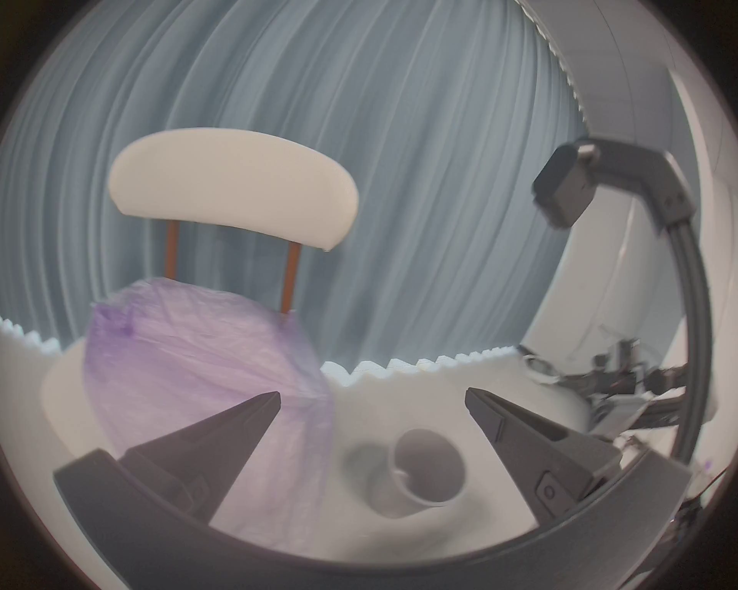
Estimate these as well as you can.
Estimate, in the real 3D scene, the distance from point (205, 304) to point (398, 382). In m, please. ~0.952 m
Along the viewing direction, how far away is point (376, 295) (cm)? ~77.5 cm
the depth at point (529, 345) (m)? ~1.786 m
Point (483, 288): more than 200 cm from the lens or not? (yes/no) no
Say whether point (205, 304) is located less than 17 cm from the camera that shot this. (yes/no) no
